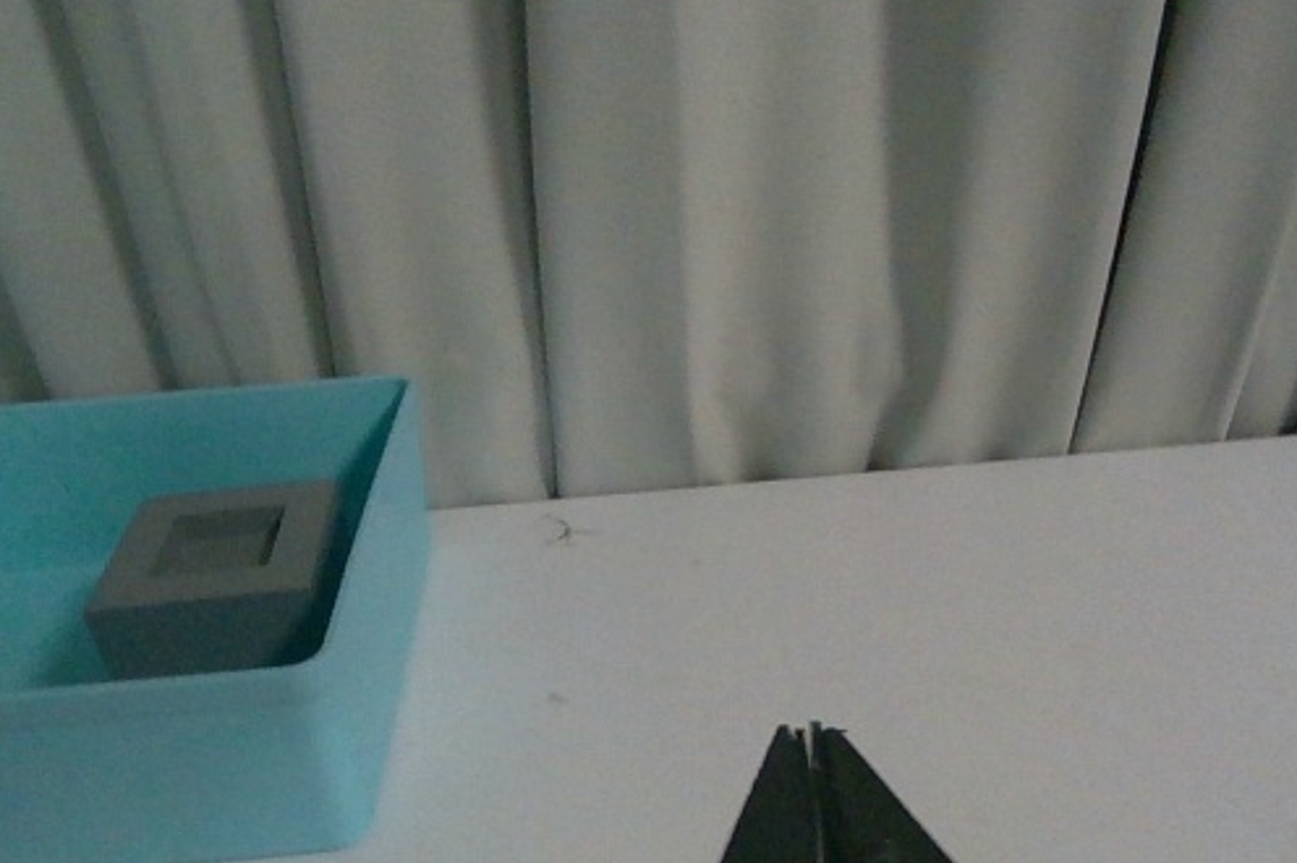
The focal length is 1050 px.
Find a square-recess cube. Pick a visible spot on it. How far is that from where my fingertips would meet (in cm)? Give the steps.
Where the fingertips would meet: pixel (762, 751), depth ≈ 10.0 cm
Square-recess cube: pixel (218, 576), depth ≈ 44.2 cm
Forward = object depth − fingertip depth = 44.2 − 10.0 = 34.2 cm
Right of the fingertips ≈ -20.5 cm
Down from the fingertips ≈ 0.3 cm
Straight-line distance = √(forward² + right² + down²) = √(34.2² + (-20.5)² + 0.3²) = 39.9 cm
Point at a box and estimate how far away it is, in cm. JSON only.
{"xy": [252, 741], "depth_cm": 37.6}
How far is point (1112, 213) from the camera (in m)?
0.557
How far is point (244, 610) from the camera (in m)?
0.435
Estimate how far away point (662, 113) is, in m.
0.504
